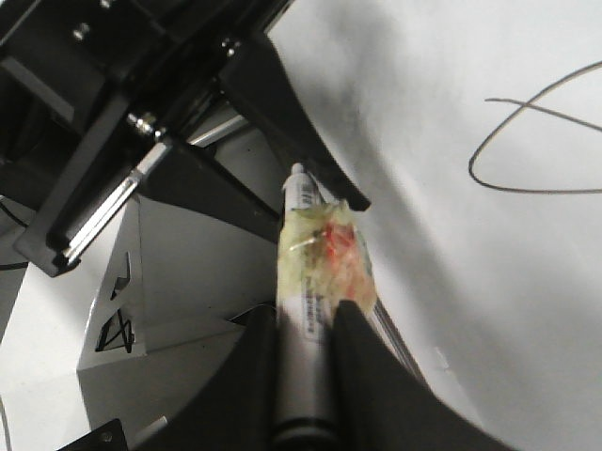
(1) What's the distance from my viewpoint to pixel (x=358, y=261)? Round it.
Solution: 13 cm
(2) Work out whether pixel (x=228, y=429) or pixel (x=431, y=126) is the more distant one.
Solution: pixel (x=431, y=126)
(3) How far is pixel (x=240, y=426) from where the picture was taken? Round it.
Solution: 7 cm
